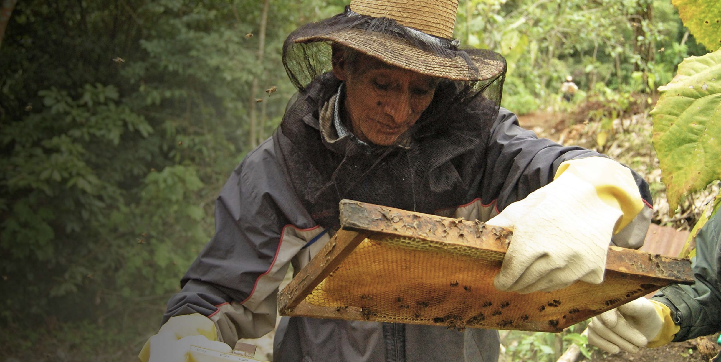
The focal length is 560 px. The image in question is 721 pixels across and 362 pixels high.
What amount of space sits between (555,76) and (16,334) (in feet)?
24.7

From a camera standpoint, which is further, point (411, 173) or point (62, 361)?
point (62, 361)

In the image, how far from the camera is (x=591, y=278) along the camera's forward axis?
4.85 ft

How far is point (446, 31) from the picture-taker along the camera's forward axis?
7.30ft

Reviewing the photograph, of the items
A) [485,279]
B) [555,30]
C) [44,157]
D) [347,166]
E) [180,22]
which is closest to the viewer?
[485,279]

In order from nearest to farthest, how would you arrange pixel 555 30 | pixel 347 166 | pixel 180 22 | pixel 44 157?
pixel 347 166, pixel 44 157, pixel 180 22, pixel 555 30

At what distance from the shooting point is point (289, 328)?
8.21 feet

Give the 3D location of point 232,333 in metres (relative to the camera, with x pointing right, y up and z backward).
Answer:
(-0.52, -0.62, -2.28)

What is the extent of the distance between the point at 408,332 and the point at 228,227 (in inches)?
33.6

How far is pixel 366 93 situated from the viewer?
7.26 ft

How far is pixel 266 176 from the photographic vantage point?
2.32 meters

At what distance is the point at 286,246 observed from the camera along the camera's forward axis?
2.30 m

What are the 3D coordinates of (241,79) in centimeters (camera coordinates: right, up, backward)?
(-133, 113, -628)

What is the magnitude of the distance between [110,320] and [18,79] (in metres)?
2.64

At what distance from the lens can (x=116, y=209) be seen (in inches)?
230

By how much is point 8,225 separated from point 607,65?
974 cm

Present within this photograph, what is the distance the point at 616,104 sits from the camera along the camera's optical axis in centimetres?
585

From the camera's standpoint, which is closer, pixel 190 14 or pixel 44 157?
pixel 44 157

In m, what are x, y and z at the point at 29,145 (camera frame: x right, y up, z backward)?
(-3.07, 0.33, -5.21)

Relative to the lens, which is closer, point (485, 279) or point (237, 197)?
point (485, 279)

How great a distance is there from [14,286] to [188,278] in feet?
13.3

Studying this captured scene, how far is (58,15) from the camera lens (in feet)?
19.3

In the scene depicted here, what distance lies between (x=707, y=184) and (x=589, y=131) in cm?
424
